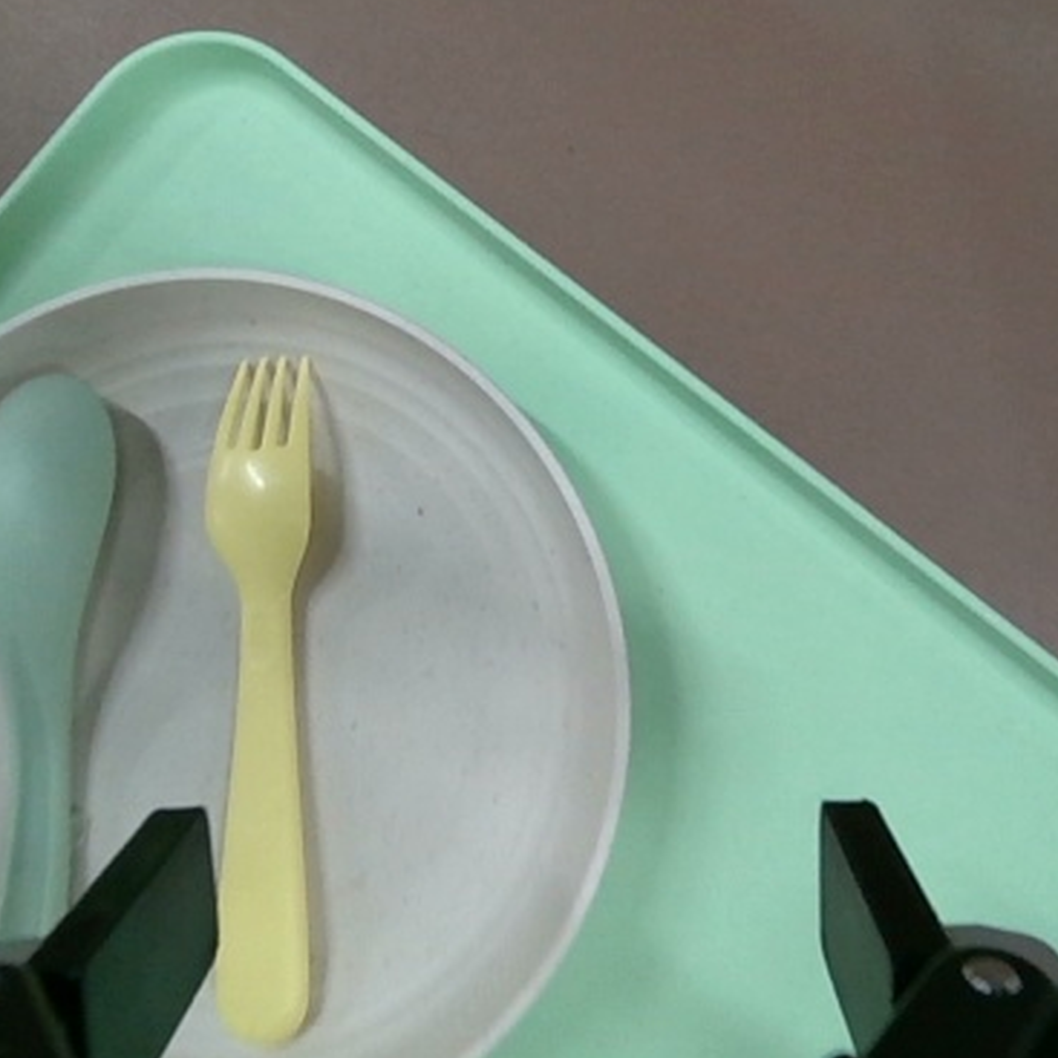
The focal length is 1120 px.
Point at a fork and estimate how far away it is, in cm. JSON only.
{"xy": [260, 442], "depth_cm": 26.0}
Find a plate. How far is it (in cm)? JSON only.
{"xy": [459, 635], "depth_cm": 26.8}
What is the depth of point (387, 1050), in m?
0.256
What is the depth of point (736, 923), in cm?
25.7
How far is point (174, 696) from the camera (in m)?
0.266
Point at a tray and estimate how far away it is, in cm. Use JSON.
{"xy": [811, 664], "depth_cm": 26.4}
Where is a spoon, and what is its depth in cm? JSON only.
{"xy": [44, 462], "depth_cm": 24.3}
